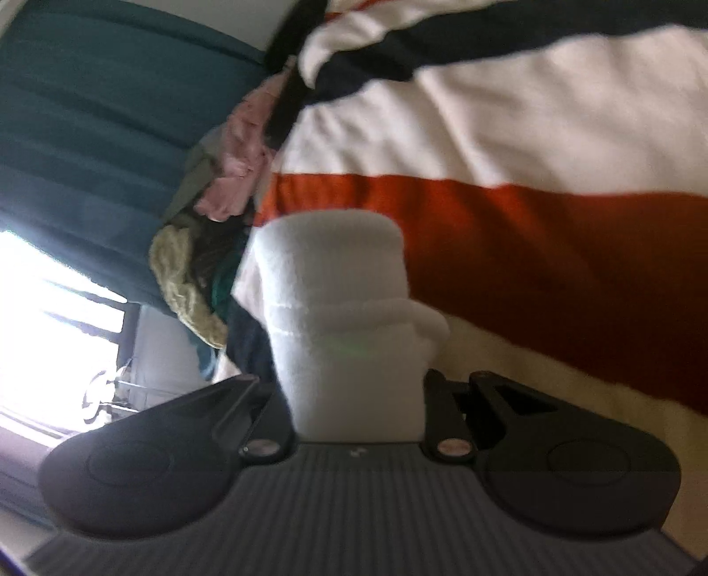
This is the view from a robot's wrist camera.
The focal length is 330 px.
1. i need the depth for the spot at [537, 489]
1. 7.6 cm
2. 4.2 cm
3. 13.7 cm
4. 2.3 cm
2
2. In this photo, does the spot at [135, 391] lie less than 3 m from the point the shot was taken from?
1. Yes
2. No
1
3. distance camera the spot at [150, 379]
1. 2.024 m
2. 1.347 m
2
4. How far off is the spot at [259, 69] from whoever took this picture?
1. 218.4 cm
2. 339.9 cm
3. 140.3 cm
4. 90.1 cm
3
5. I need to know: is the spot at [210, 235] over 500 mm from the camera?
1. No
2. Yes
2
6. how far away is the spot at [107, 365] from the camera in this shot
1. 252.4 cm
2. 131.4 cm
2
